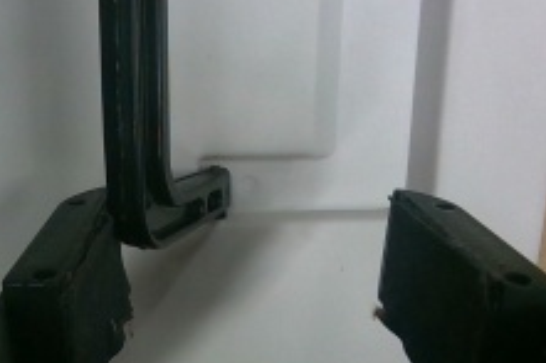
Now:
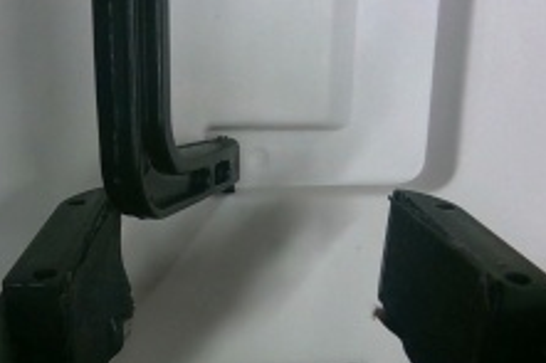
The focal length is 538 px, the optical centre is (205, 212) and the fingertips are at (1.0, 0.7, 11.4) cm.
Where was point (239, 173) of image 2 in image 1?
[230, 200]
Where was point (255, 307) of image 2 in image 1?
[247, 323]
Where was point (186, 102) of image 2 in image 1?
[181, 137]
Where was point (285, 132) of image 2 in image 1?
[273, 161]
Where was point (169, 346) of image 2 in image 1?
[165, 359]
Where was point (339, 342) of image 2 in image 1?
[326, 356]
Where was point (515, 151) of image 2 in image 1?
[490, 176]
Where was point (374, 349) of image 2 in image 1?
[359, 362]
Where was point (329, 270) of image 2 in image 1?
[316, 289]
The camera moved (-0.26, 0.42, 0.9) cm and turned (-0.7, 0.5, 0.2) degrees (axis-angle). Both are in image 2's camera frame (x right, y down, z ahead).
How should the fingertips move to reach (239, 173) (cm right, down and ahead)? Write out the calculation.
Same point in image 1: (230, 200)
Lens distortion: small
With the camera's turn undone = (230, 200) rotated by (0.7, -0.5, -0.2) degrees = (225, 193)
Shift in y = 193 - 173 = 20 px
Pixels from centre = 193 - 212 = -19 px
Depth = (focal length · move down - pixels from centre · move ahead) / shift = (538 · 0.42 - (-19) · 0.9) / 20 = (225.96 - (-17.1)) / 20 = 243.06 / 20 = 12.2 cm
Right of the camera = (x - centre x) · depth / focal length = (239 - 205) · 12.2 / 538 = 0.8 cm
Down from the camera = (y - centre y) · depth / focal length = (173 - 212) · 12.2 / 538 = -0.9 cm
From the fingertips = (right, down, depth) - fingertips = (0.8, -0.9, 12.2) - (1.0, 0.7, 11.4) = (-0.2, -1.6, 0.8) cm
If I closed now, would that point be between the fingertips? maybe
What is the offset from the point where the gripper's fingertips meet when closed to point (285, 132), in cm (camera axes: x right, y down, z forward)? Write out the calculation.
Same point in image 1: (273, 161)
Lens distortion: small
With the camera's turn undone = (273, 161) rotated by (0.7, -0.5, -0.2) degrees = (268, 154)
Shift in y = 154 - 132 = 22 px
Pixels from centre = 154 - 212 = -58 px
Depth = (focal length · move down - pixels from centre · move ahead) / shift = (538 · 0.42 - (-58) · 0.9) / 22 = (225.96 - (-52.2)) / 22 = 278.16 / 22 = 12.6 cm
Right of the camera = (x - centre x) · depth / focal length = (285 - 205) · 12.6 / 538 = 1.9 cm
Down from the camera = (y - centre y) · depth / focal length = (132 - 212) · 12.6 / 538 = -1.9 cm
From the fingertips = (right, down, depth) - fingertips = (1.9, -1.9, 12.6) - (1.0, 0.7, 11.4) = (0.9, -2.6, 1.2) cm
If I closed now, would that point be between the fingertips? no
